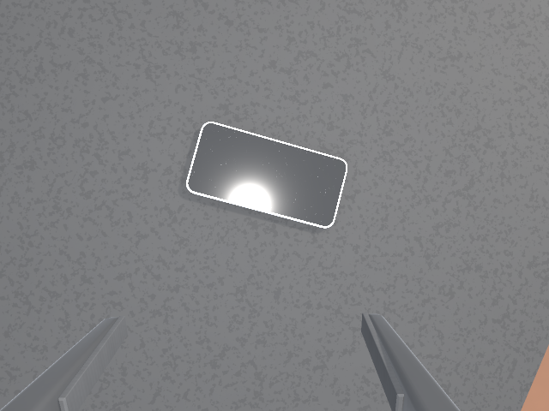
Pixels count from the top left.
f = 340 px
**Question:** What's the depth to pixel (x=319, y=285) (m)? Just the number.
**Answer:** 0.364

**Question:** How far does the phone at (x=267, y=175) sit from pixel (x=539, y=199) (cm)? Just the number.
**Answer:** 31.6

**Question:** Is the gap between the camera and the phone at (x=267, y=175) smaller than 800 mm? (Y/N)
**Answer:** Y

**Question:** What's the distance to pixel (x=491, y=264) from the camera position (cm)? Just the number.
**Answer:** 38.4

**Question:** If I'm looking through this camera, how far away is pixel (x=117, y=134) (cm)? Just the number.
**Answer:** 35.0

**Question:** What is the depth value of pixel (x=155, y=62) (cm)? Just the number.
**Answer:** 35.6

